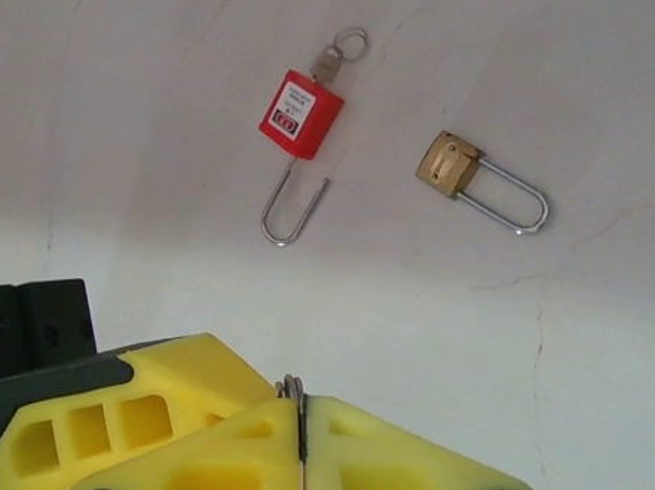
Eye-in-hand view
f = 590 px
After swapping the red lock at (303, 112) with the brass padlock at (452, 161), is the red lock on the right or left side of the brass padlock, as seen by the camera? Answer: right
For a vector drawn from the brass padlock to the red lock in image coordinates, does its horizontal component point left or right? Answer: left
